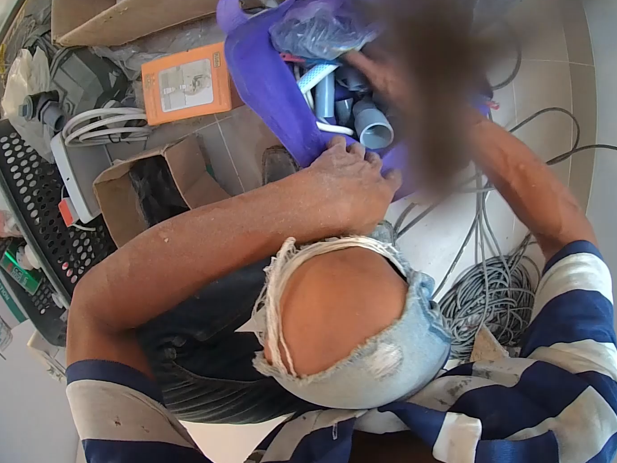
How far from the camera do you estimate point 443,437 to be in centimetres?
13.2

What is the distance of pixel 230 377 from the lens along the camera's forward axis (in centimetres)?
28.4

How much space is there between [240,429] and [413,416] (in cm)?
25.1

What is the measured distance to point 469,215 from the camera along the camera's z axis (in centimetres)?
55.4

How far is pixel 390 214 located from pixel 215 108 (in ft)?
1.305

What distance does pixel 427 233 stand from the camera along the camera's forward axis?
1.944 ft

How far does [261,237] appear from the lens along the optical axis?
195mm

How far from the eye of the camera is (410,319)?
0.141m

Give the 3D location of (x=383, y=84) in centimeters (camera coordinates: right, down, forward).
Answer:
(9.0, -18.1, 29.7)

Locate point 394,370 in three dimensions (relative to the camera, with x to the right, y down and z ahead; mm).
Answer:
(45, 76, 132)

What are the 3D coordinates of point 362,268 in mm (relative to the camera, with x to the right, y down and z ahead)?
(30, 21, 153)

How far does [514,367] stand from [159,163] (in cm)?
60.7

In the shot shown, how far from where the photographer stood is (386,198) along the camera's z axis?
261mm

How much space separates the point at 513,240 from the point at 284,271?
0.691 metres

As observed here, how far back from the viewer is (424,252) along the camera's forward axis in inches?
24.52

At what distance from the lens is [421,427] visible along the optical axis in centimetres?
14.7

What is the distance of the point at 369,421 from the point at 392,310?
12.3 centimetres
